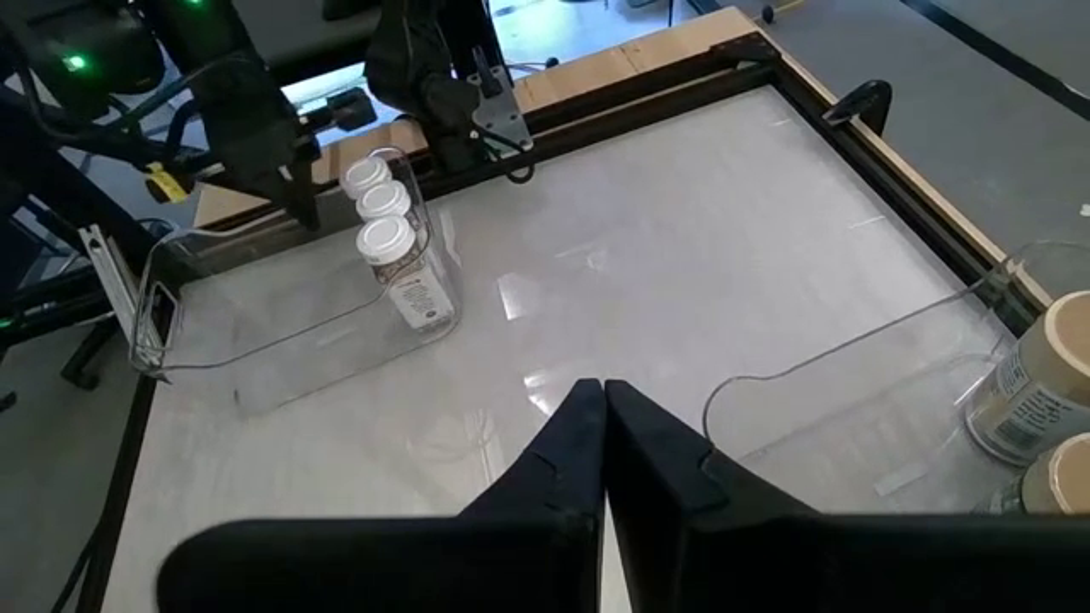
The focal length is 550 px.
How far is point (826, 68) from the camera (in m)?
1.980
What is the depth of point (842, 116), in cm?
54.6
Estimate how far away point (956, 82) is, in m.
1.802
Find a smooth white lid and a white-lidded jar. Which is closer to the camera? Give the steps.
Smooth white lid: at (368, 171), depth ~ 50.2 cm
White-lidded jar: at (387, 244), depth ~ 44.4 cm
Compare the depths: 44.4 < 50.2
Closer: white-lidded jar
